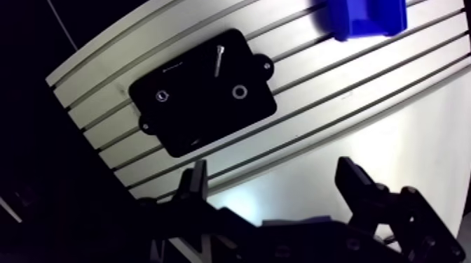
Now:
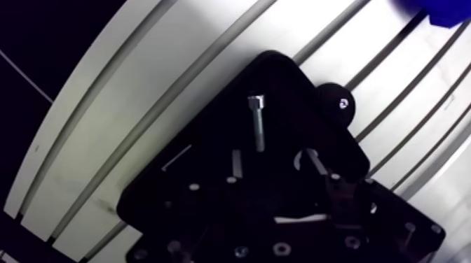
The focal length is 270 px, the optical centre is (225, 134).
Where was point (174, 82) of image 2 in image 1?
[184, 30]
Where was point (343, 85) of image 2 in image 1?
[270, 57]
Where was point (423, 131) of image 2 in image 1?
[323, 106]
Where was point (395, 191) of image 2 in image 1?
[296, 143]
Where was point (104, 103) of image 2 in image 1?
[146, 29]
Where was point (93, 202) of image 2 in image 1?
[114, 84]
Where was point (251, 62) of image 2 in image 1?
[223, 32]
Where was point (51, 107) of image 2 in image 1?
[115, 22]
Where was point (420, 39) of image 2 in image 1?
[328, 48]
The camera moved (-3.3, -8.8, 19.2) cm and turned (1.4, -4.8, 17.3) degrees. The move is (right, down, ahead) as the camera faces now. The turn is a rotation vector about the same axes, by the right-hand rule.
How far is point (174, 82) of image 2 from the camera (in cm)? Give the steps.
In image 1: (184, 30)
Lens distortion: too large to triangulate
Estimated depth ≈ 20.3 cm
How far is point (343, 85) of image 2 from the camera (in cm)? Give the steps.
In image 1: (270, 57)
Lens distortion: too large to triangulate
Estimated depth ≈ 20.8 cm
